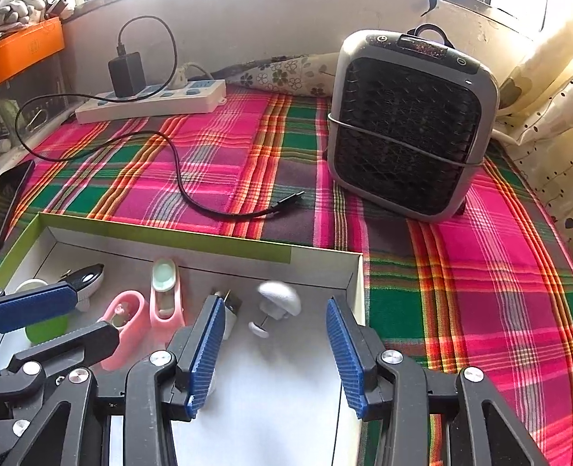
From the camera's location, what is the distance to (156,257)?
0.174 metres

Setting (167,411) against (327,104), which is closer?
(167,411)

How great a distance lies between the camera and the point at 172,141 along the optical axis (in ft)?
0.956

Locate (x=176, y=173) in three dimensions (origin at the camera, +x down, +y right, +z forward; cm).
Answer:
(-5.5, -10.2, 24.7)

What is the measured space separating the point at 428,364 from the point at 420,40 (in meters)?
0.200

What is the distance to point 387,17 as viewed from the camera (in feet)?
1.058

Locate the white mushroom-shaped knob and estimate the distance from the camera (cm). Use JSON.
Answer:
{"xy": [277, 301], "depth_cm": 14.0}

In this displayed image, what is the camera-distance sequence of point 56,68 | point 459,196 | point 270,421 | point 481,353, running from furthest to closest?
point 56,68
point 459,196
point 481,353
point 270,421

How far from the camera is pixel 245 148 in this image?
28.4 centimetres

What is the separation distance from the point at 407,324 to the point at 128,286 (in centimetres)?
18.0

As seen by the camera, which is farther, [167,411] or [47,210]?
[47,210]

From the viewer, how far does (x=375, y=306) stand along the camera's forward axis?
0.547 ft

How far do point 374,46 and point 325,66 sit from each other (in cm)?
22.0

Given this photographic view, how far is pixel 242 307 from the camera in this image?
0.160 meters

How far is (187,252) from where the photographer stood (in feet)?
0.539

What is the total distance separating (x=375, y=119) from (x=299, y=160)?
10.5cm

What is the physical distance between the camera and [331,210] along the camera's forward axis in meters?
0.223

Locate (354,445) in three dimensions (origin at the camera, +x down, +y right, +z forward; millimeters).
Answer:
(81, 27, 84)
